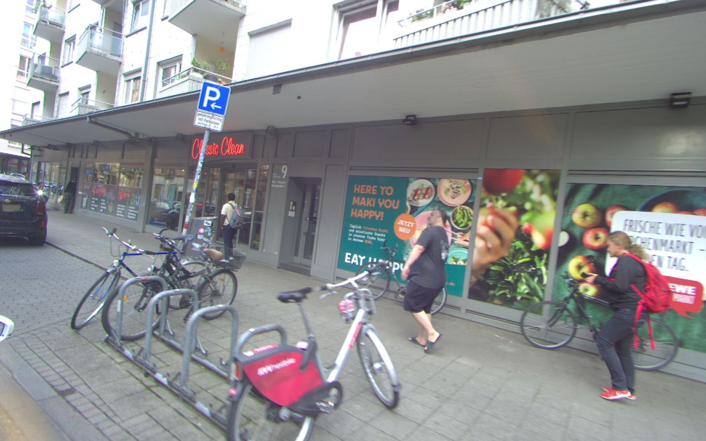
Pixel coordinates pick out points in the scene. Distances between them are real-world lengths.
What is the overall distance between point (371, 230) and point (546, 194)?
10.6 ft

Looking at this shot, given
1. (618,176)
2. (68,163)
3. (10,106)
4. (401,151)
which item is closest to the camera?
(618,176)

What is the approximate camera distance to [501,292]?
578 centimetres

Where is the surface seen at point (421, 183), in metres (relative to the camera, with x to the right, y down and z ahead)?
(1.25, -0.84, 6.72)

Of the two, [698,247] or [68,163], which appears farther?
[68,163]

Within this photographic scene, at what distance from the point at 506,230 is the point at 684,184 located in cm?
220

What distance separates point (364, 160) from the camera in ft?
24.7

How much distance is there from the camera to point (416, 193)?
6.81 metres

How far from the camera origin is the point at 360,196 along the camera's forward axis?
24.8 ft

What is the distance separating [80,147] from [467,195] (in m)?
19.5

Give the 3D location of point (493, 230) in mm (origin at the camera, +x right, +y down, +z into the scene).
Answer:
(2263, -4, 5913)

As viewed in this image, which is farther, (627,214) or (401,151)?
(401,151)

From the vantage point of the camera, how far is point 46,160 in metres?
21.1

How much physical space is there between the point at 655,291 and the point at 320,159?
6.40 m

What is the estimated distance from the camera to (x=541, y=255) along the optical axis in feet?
17.8

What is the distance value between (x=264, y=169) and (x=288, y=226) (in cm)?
218

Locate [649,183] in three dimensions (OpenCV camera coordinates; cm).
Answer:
(389, -59, 478)

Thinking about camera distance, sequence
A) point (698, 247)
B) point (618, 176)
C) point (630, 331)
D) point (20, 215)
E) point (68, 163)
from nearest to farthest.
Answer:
point (630, 331) → point (698, 247) → point (618, 176) → point (20, 215) → point (68, 163)

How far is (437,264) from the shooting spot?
14.3 ft

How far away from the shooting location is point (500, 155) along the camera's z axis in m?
5.95

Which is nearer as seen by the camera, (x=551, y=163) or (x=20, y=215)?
(x=551, y=163)

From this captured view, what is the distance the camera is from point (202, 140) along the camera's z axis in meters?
11.0

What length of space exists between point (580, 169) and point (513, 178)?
0.91m
